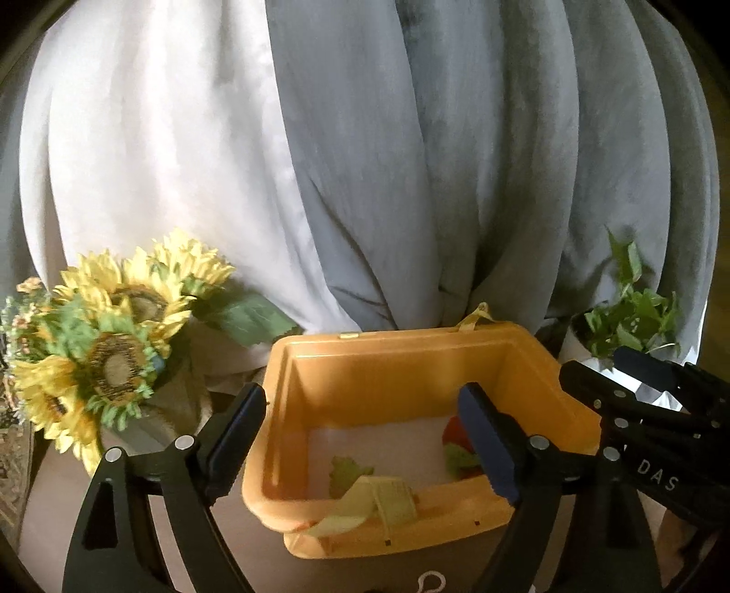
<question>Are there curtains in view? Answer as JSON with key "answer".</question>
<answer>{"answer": "yes"}</answer>
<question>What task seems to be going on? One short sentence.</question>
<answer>The gripper seems to be picking up items from a container or placing them in it.</answer>
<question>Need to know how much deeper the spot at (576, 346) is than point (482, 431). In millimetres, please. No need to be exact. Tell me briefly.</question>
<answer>Roughly 176 mm farther from the camera.</answer>
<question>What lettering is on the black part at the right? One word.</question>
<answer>DAS</answer>
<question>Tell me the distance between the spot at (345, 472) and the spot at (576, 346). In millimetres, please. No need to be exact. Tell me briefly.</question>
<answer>Best guess: 308 mm.</answer>
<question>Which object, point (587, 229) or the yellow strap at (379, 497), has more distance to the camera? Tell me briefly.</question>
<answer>Point (587, 229) is deeper.</answer>
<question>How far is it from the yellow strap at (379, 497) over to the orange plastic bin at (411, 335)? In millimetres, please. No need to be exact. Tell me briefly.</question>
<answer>About 189 mm, straight-line.</answer>
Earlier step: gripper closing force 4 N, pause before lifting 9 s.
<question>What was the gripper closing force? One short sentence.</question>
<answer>The gripper closing force was 4 N.</answer>
